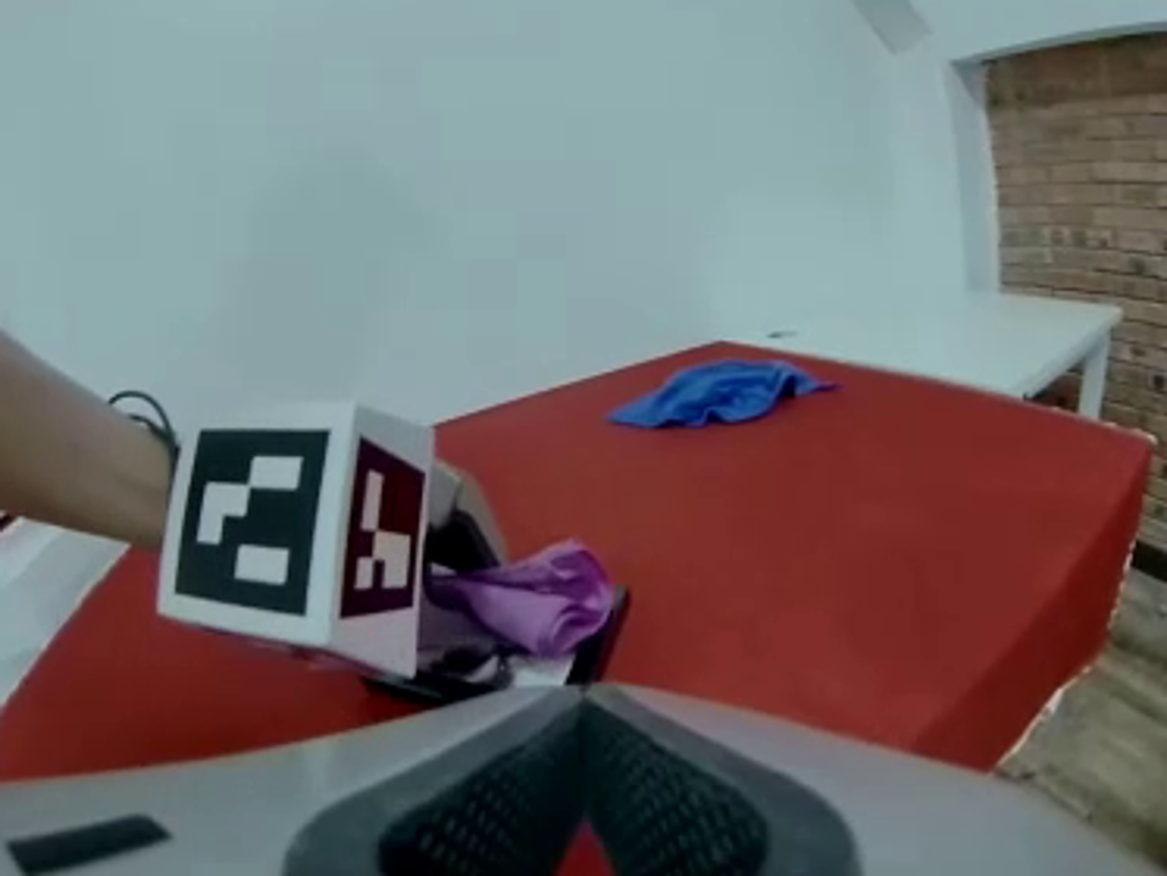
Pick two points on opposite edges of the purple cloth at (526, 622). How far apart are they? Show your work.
True size ≈ 5.2 cm
Opposite edges: (514, 566), (533, 654)
Size in pixels = √((533 - 514)² + (654 - 566)²) = 90 px
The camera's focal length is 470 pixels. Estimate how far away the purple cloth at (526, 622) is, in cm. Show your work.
Distance from the camera = focal length · true size / size in pixels = 470 · 5.2 / 90 = 27.2 cm
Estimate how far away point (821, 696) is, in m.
0.221
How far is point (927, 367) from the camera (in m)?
0.630
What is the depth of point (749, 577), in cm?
32.3
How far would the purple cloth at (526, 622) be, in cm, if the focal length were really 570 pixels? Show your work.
Distance from the camera = focal length · true size / size in pixels = 570 · 5.2 / 90 = 32.9 cm
